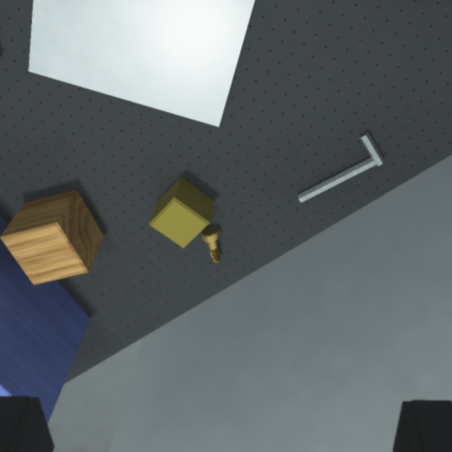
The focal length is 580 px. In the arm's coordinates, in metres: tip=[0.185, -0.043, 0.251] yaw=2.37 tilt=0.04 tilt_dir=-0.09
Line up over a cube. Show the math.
Cube: at (182, 213)
Spot straight below the gripper: (262, 70)
Gap right in the picture ~ -0.046 m
Gap up in the picture ~ -0.077 m
Picture right, in the arm's axes = (cos(yaw), sin(yaw)) = (cos(2.37), sin(2.37)) = (-0.717, 0.697)
Picture up, in the arm's axes = (-sin(yaw), cos(yaw)) = (-0.697, -0.717)
Move = gap right * picture right + gap up * picture up = -0.046 * (-0.717, 0.697) + (-0.077) * (-0.697, -0.717) = (0.087, 0.023) m
Goal = tip + move = (0.185, -0.043) + (0.087, 0.023) = (0.272, -0.020) m
Length of the move = sqrt(0.087**2 + 0.023**2) = 0.090 m
Already lined up (within 0.02 m)? 0.090 >= 0.02, so no
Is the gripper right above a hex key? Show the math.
Hex key: at (349, 172)
Spot straight below the gripper: (262, 70)
Gap right in the picture ~ 0.052 m
Gap up in the picture ~ -0.061 m
Picture right, in the arm's axes = (cos(yaw), sin(yaw)) = (cos(2.37), sin(2.37)) = (-0.717, 0.697)
Picture up, in the arm's axes = (-sin(yaw), cos(yaw)) = (-0.697, -0.717)
Move = gap right * picture right + gap up * picture up = 0.052 * (-0.717, 0.697) + (-0.061) * (-0.697, -0.717) = (0.005, 0.080) m
Goal = tip + move = (0.185, -0.043) + (0.005, 0.080) = (0.190, 0.037) m
Length of the move = sqrt(0.005**2 + 0.080**2) = 0.080 m
Lined up (within 0.02 m)? 0.080 >= 0.02, so no
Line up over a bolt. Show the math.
Bolt: at (211, 240)
Spot straight below the gripper: (262, 70)
Gap right in the picture ~ -0.032 m
Gap up in the picture ~ -0.108 m
Picture right, in the arm's axes = (cos(yaw), sin(yaw)) = (cos(2.37), sin(2.37)) = (-0.717, 0.697)
Picture up, in the arm's axes = (-sin(yaw), cos(yaw)) = (-0.697, -0.717)
Move = gap right * picture right + gap up * picture up = -0.032 * (-0.717, 0.697) + (-0.108) * (-0.697, -0.717) = (0.098, 0.055) m
Goal = tip + move = (0.185, -0.043) + (0.098, 0.055) = (0.283, 0.012) m
Length of the move = sqrt(0.098**2 + 0.055**2) = 0.112 m
Already lined up (within 0.02 m)? 0.112 >= 0.02, so no
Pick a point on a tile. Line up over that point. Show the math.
Tile: at (144, 50)
Spot straight below the gripper: (262, 70)
Gap right in the picture ~ -0.063 m
Gap up in the picture ~ 0.011 m
Picture right, in the arm's axes = (cos(yaw), sin(yaw)) = (cos(2.37), sin(2.37)) = (-0.717, 0.697)
Picture up, in the arm's axes = (-sin(yaw), cos(yaw)) = (-0.697, -0.717)
Move = gap right * picture right + gap up * picture up = -0.063 * (-0.717, 0.697) + 0.011 * (-0.697, -0.717) = (0.038, -0.052) m
Goal = tip + move = (0.185, -0.043) + (0.038, -0.052) = (0.223, -0.095) m
Length of the move = sqrt(0.038**2 + (-0.052)**2) = 0.064 m
Already lined up (within 0.02 m)? 0.064 >= 0.02, so no
